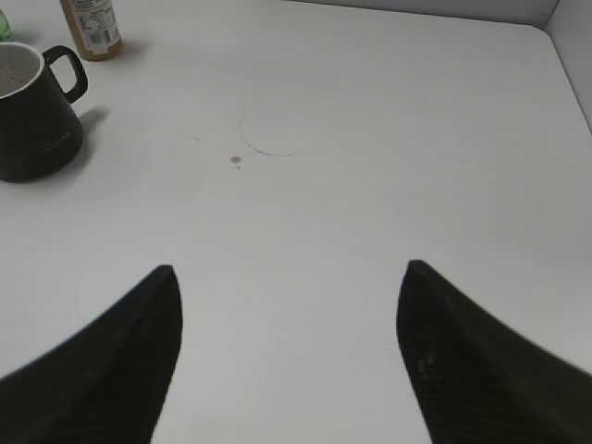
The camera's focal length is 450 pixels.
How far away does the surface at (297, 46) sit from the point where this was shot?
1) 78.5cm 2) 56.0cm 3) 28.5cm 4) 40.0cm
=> 2
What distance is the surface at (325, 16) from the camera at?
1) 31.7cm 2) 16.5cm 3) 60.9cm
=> 3
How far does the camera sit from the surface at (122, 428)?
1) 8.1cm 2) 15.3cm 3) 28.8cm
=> 1
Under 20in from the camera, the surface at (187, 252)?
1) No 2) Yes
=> 2
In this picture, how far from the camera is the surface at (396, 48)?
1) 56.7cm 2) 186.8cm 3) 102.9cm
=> 1
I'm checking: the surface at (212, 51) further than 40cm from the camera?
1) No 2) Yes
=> 2
